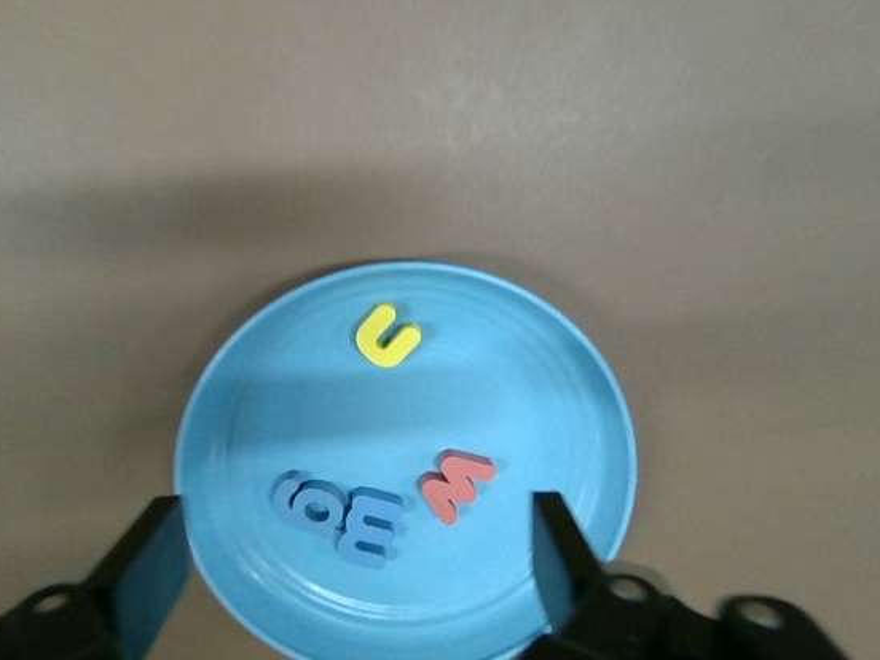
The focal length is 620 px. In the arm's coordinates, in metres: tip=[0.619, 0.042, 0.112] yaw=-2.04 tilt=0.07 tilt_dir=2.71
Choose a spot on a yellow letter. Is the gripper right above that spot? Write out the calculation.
Yellow letter: pixel (370, 340)
Spot straight below the gripper: (372, 371)
Offset right in the picture ≈ 0.000 m
Offset up in the picture ≈ 0.016 m
Picture right, in the arm's axes = (cos(yaw), sin(yaw)) = (cos(-2.04), sin(-2.04)) = (-0.452, -0.892)
Picture up, in the arm's axes = (-sin(yaw), cos(yaw)) = (0.892, -0.452)
Move = offset right × picture right + offset up × picture up = 0.000 × (-0.452, -0.892) + 0.016 × (0.892, -0.452) = (0.014, -0.007) m
Target = tip + move = (0.619, 0.042) + (0.014, -0.007) = (0.633, 0.035) m
Distance to move = √(0.014² + (-0.007)²) = 0.016 m
Lined up (within 0.02 m)? 0.016 < 0.02, so yes
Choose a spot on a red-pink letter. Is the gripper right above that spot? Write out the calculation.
Red-pink letter: pixel (456, 483)
Spot straight below the gripper: (372, 371)
Offset right in the picture ≈ 0.037 m
Offset up in the picture ≈ -0.053 m
Picture right, in the arm's axes = (cos(yaw), sin(yaw)) = (cos(-2.04), sin(-2.04)) = (-0.452, -0.892)
Picture up, in the arm's axes = (-sin(yaw), cos(yaw)) = (0.892, -0.452)
Move = offset right × picture right + offset up × picture up = 0.037 × (-0.452, -0.892) + (-0.053) × (0.892, -0.452) = (-0.064, -0.009) m
Target = tip + move = (0.619, 0.042) + (-0.064, -0.009) = (0.555, 0.033) m
Distance to move = √((-0.064)² + (-0.009)²) = 0.065 m
Lined up (within 0.02 m)? 0.065 ≥ 0.02, so no
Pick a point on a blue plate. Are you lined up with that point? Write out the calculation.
Blue plate: pixel (541, 373)
Spot straight below the gripper: (372, 371)
Offset right in the picture ≈ 0.073 m
Offset up in the picture ≈ -0.001 m
Picture right, in the arm's axes = (cos(yaw), sin(yaw)) = (cos(-2.04), sin(-2.04)) = (-0.452, -0.892)
Picture up, in the arm's axes = (-sin(yaw), cos(yaw)) = (0.892, -0.452)
Move = offset right × picture right + offset up × picture up = 0.073 × (-0.452, -0.892) + (-0.001) × (0.892, -0.452) = (-0.034, -0.065) m
Target = tip + move = (0.619, 0.042) + (-0.034, -0.065) = (0.585, -0.023) m
Distance to move = √((-0.034)² + (-0.065)²) = 0.073 m
Lined up (within 0.02 m)? 0.073 ≥ 0.02, so no
